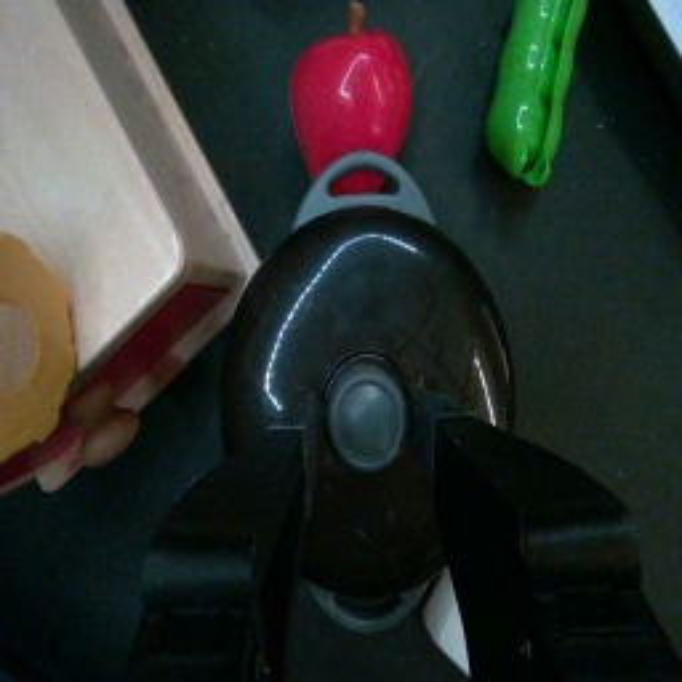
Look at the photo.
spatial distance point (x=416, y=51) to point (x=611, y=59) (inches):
3
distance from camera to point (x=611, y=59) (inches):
7
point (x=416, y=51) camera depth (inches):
7
